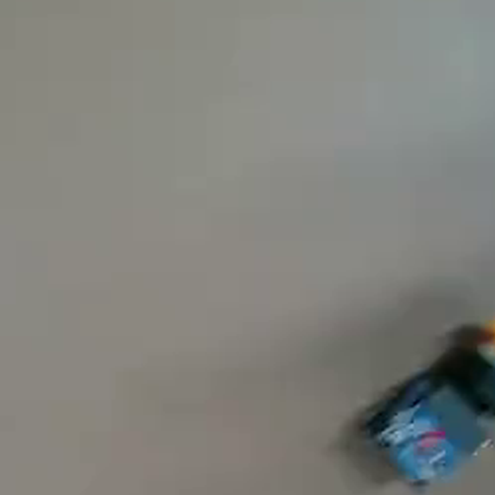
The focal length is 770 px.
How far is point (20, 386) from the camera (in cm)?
34.5
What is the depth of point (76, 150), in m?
0.33
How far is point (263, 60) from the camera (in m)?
0.33
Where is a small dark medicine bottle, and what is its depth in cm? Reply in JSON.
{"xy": [436, 416], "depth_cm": 32.9}
